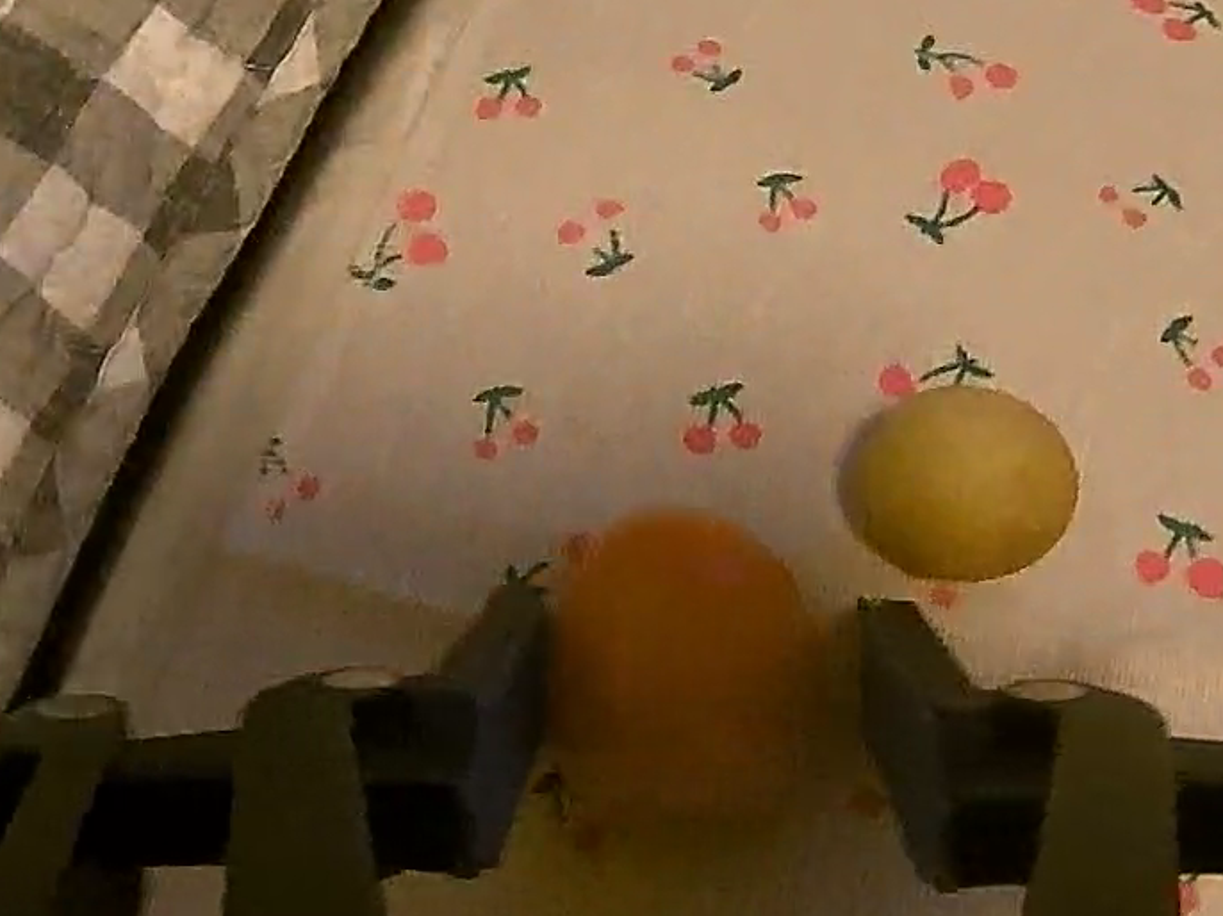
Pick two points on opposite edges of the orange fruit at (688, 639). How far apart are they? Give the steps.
Physical span ~ 3.5 cm
Endpoints: (684, 511), (696, 828)
Span in pixels = sqrt((696 - 684)**2 + (828 - 511)**2) = 317 px
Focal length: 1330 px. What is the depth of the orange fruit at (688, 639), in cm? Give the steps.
Depth = focal length * physical span / span in pixels = 1330 * 3.5 / 317 = 14.7 cm
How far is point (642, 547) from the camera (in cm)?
14.3
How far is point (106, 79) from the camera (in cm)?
16.7
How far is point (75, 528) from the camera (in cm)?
15.4
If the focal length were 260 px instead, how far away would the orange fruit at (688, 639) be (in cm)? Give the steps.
Depth = focal length * physical span / span in pixels = 260 * 3.5 / 317 = 2.9 cm
